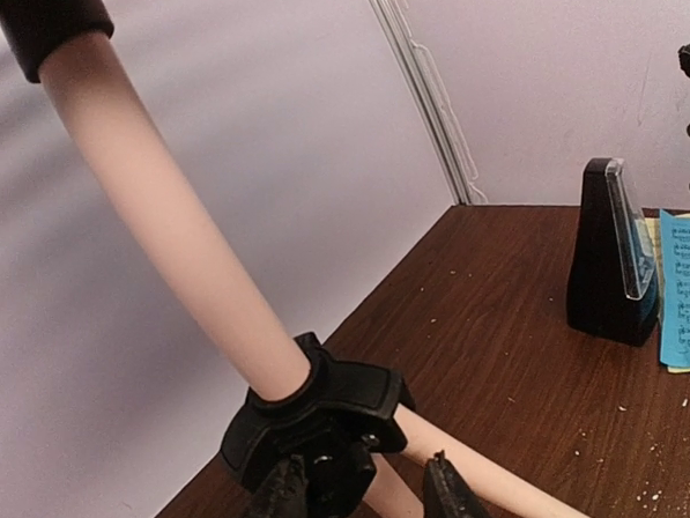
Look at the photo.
camera to the spot at pixel column 262, row 36 distance pls
a. 0.065 m
b. 0.131 m
c. 0.266 m
d. 0.539 m
d
How far is the spot at pixel column 681, row 118 from me, looking through this camera?
a. 0.114 m
b. 0.820 m
c. 0.221 m
d. 0.425 m
d
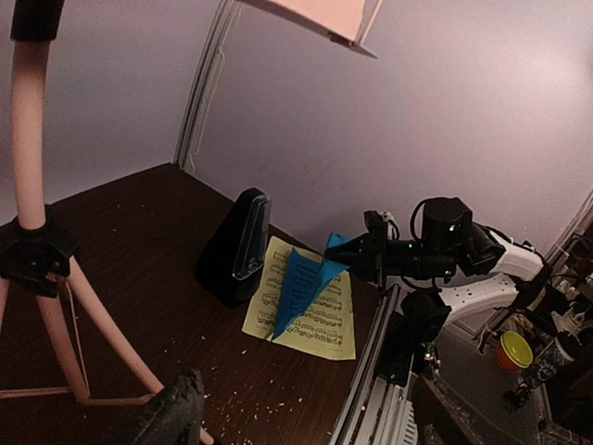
camera to the spot at pixel column 471, row 191 distance pls
a. 0.983 m
b. 0.632 m
b
How far is the spot at pixel column 443, row 311 from me, looking through this camera?
a. 0.501 m
b. 1.044 m
a
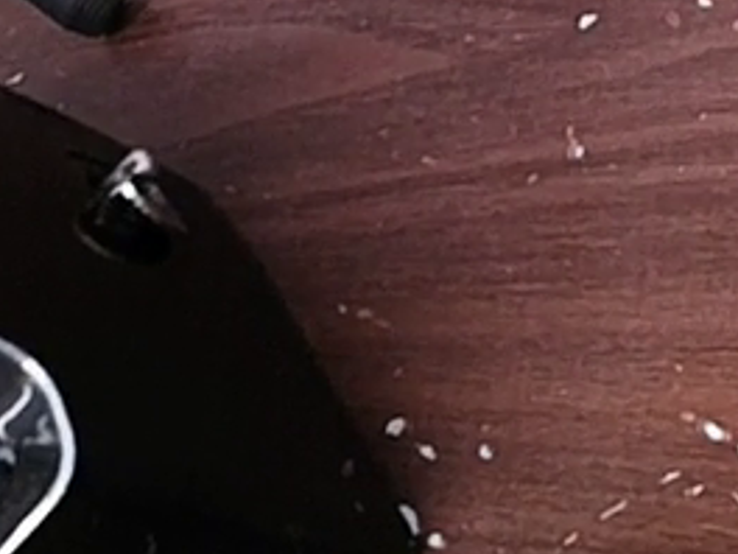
camera to the spot at pixel column 185, row 172 distance pls
a. 0.116 m
b. 0.199 m
b
How far is the spot at pixel column 403, row 292 from me, looking through this camera?
a. 0.083 m
b. 0.162 m
c. 0.622 m
d. 0.317 m
b
